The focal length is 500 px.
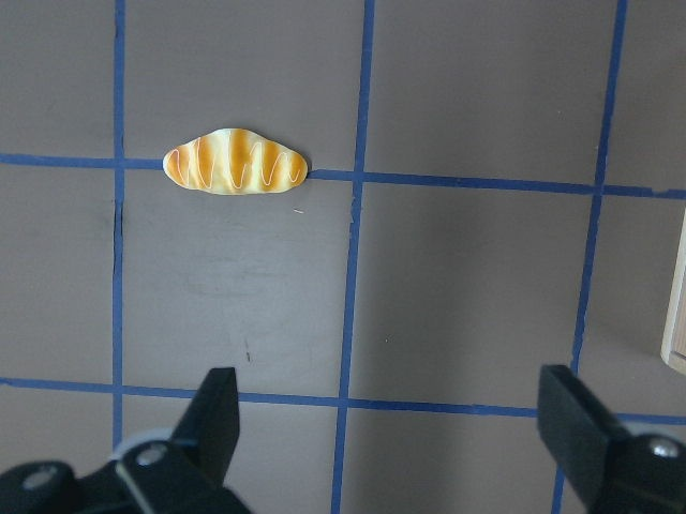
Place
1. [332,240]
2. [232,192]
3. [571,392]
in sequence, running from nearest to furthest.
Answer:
[571,392], [232,192], [332,240]

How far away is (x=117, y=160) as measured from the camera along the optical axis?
0.452m

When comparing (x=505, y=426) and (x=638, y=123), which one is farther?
(x=505, y=426)

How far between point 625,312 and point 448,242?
17.9 centimetres

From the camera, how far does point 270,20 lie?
434mm

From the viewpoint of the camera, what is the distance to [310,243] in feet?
1.512

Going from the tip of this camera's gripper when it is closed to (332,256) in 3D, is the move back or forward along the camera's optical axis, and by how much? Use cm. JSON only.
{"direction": "forward", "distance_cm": 30.3}

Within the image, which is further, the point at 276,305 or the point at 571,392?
the point at 276,305

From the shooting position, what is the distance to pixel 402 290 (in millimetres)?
466

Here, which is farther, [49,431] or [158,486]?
[49,431]

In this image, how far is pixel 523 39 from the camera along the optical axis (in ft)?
1.426

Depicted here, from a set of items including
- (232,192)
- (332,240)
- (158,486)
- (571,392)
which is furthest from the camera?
(332,240)

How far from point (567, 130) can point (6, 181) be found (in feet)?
1.666

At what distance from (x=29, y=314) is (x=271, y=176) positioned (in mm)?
271

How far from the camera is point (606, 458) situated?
0.105 m

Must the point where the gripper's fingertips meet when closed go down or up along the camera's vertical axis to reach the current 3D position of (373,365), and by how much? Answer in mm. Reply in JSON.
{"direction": "down", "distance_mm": 66}

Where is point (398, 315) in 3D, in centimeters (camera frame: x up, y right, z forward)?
(-5.6, 4.3, 47.0)

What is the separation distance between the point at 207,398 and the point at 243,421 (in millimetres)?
391

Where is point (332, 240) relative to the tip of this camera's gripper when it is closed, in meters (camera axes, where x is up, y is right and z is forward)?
(0.052, -0.029, 0.301)

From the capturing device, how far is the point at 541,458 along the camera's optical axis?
0.487 meters

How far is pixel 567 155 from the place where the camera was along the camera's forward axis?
0.448 m

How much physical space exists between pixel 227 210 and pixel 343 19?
19.6 cm

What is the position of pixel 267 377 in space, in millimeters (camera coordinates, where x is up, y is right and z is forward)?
(-117, -81, 479)

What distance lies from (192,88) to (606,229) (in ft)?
1.289

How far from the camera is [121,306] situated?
0.471 meters

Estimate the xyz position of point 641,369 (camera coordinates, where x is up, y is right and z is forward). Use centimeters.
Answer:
(-10.9, 27.5, 47.5)

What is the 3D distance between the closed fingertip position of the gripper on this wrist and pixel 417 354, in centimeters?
32.4
